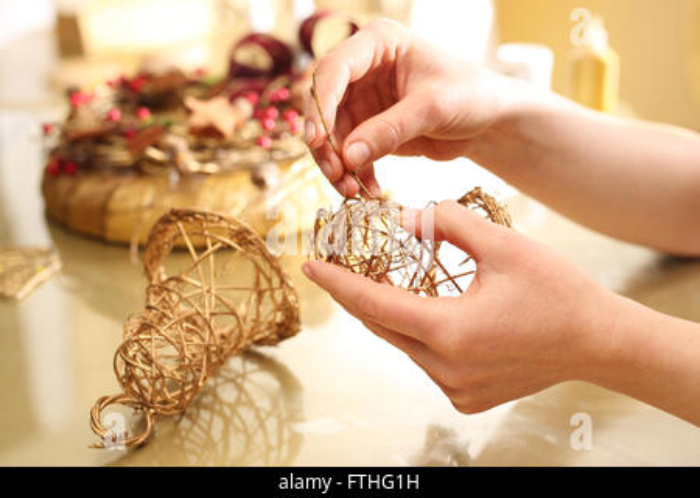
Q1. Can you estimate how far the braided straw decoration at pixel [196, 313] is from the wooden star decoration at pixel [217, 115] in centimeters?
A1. 23.7

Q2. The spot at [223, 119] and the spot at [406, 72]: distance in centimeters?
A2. 17.1

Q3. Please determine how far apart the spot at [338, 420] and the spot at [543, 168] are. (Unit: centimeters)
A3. 22.8

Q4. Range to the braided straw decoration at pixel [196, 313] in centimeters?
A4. 64.2

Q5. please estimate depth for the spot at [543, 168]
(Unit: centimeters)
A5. 77.3

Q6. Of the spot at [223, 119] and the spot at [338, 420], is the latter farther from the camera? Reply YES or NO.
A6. NO.

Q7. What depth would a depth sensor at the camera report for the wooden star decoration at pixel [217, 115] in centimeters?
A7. 84.2

